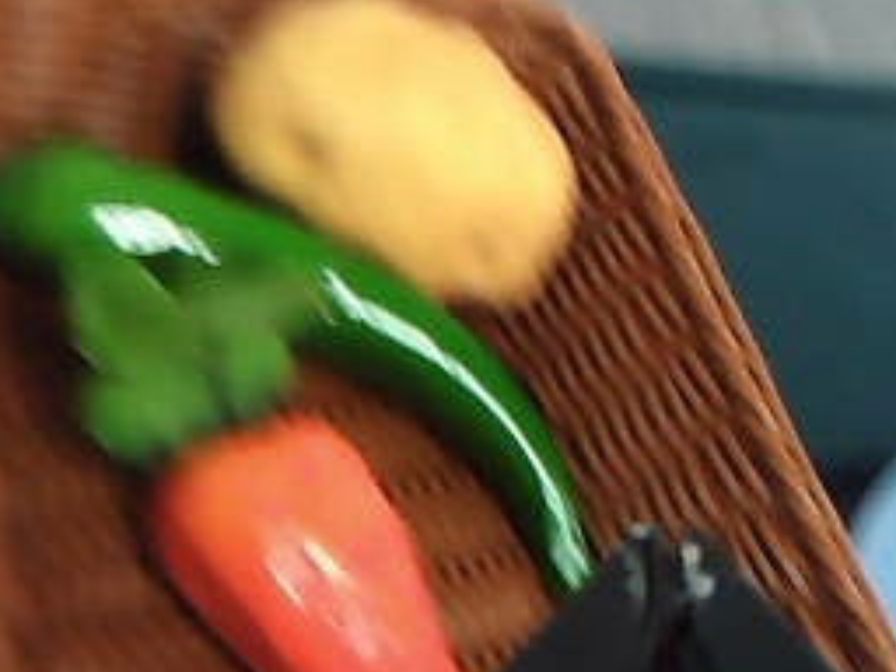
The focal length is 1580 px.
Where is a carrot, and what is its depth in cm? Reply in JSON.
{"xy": [309, 589], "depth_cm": 29.3}
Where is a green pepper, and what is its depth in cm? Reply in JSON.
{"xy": [379, 327], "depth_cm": 34.9}
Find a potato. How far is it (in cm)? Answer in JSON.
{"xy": [397, 141], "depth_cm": 34.6}
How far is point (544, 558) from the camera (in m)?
0.36
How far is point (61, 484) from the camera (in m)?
0.32
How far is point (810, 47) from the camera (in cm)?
60.7
